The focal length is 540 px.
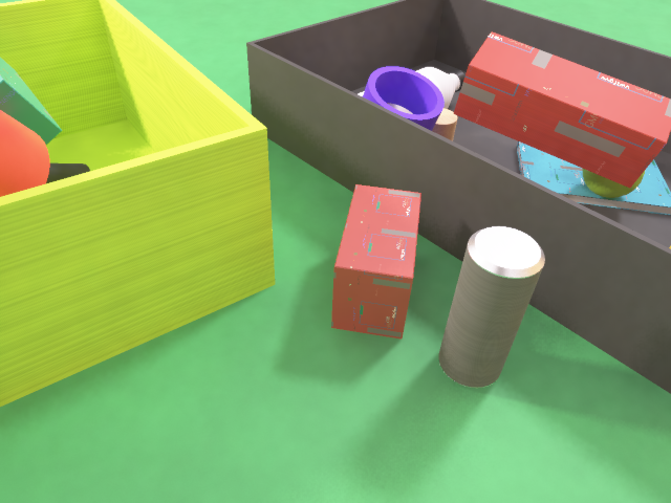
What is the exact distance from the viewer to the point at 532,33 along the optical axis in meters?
0.807

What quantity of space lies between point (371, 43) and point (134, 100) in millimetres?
364

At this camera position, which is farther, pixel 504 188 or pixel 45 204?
pixel 504 188

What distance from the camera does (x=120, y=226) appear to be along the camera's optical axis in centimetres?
38.8

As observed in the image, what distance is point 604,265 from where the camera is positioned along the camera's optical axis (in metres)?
0.441

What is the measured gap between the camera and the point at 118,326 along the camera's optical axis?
0.440m

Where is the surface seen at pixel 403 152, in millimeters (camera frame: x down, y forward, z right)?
(-102, 556, 70)

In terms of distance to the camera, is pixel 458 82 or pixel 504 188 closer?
pixel 504 188

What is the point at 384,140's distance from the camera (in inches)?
22.40

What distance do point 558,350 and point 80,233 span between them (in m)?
0.401

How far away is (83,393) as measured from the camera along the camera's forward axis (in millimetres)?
428

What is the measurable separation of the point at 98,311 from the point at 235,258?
0.389 feet

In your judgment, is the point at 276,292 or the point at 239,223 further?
the point at 276,292

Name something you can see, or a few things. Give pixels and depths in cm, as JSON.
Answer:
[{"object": "box", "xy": [376, 262], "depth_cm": 44.2}, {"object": "can", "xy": [489, 304], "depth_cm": 37.7}]

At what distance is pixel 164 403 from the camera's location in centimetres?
42.3

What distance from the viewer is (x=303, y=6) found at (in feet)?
3.801

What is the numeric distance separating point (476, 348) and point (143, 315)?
0.890 ft

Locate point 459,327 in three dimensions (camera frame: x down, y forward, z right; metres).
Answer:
(0.058, 0.409, 0.094)
